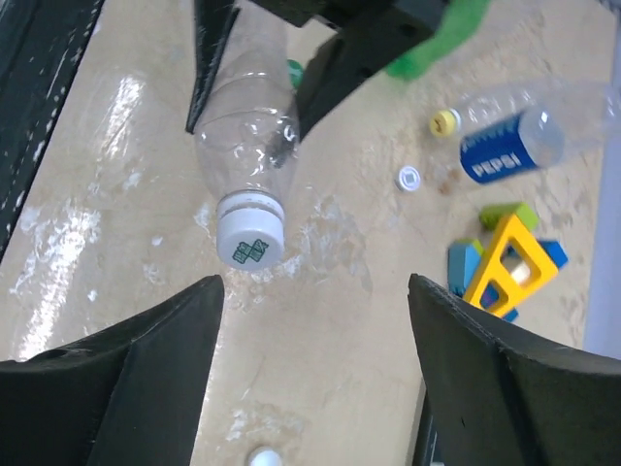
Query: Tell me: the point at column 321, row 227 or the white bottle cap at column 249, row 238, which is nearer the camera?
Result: Looking at the point at column 321, row 227 and the white bottle cap at column 249, row 238, the camera sits closer to the white bottle cap at column 249, row 238.
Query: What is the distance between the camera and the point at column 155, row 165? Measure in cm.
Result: In camera coordinates, the point at column 155, row 165 has a depth of 35.4 cm.
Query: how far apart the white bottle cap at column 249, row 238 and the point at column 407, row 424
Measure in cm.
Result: The vector from the white bottle cap at column 249, row 238 to the point at column 407, row 424 has a length of 36.6 cm.
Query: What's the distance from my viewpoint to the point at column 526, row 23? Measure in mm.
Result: The estimated depth of the point at column 526, row 23 from the camera is 563 mm.
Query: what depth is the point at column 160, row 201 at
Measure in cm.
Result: In this image, the depth of the point at column 160, row 201 is roughly 35.3 cm.
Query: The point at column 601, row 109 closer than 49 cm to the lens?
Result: Yes
